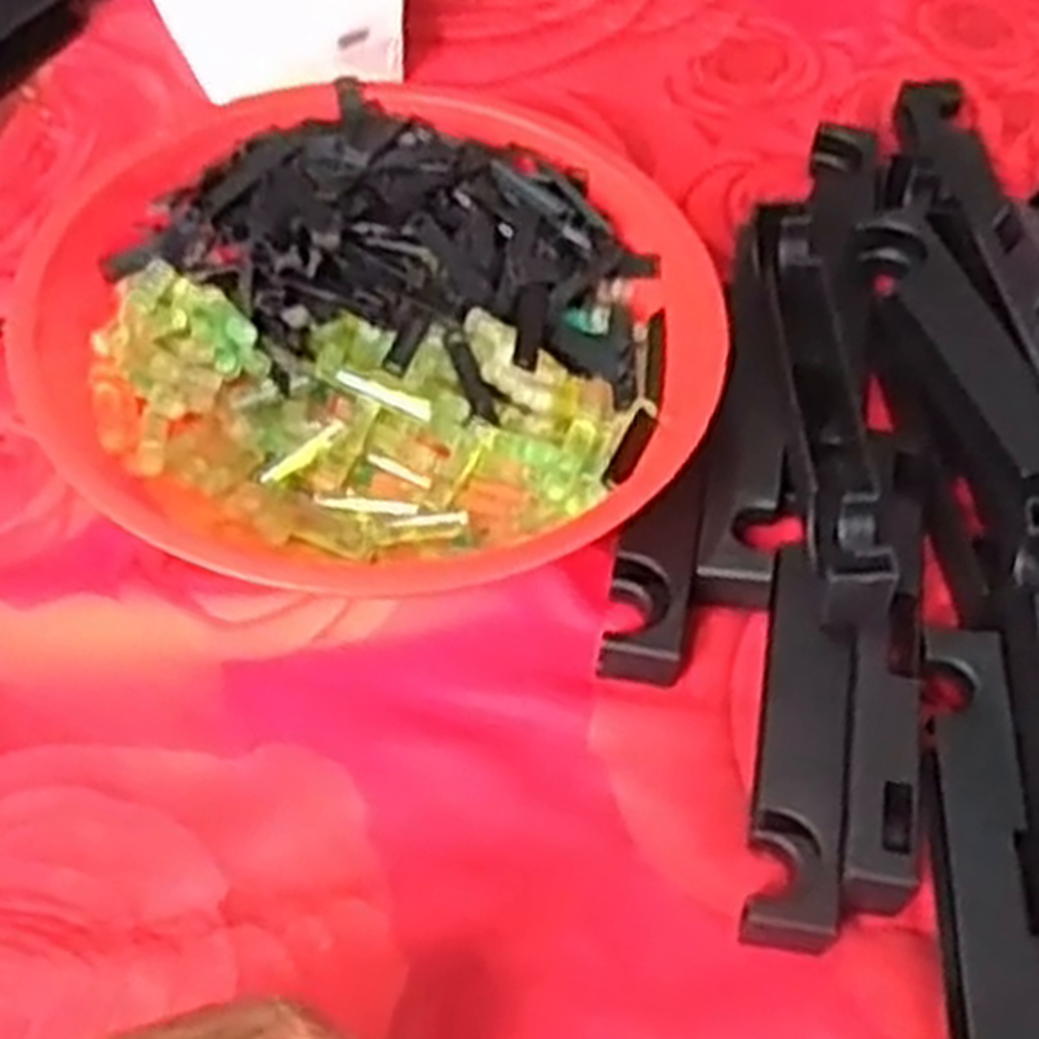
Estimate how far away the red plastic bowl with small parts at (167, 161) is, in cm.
55.2
